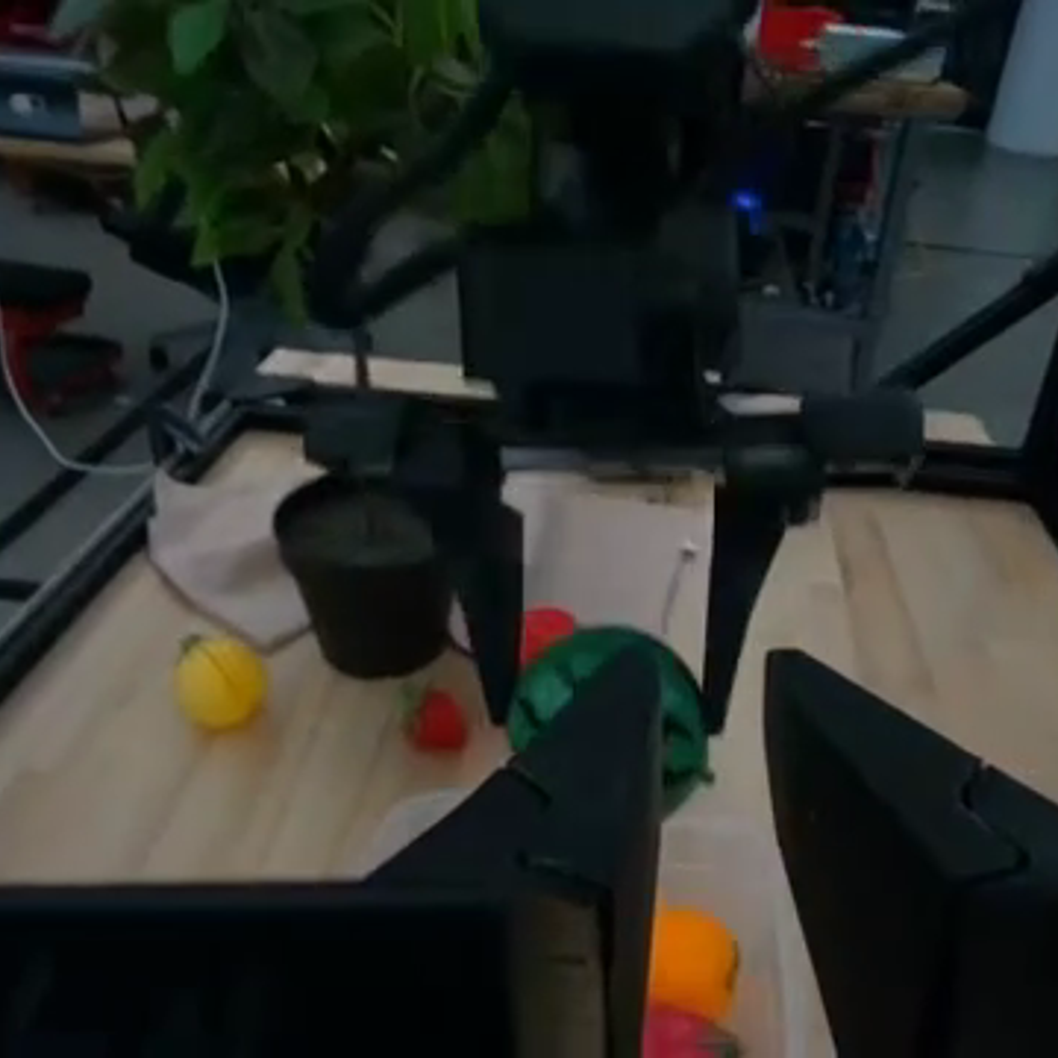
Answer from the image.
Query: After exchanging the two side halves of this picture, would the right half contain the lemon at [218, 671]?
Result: yes
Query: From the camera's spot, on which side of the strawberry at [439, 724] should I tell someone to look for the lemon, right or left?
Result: left
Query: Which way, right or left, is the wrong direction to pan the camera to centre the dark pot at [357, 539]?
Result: right
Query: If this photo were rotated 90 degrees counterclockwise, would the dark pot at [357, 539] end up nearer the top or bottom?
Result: bottom
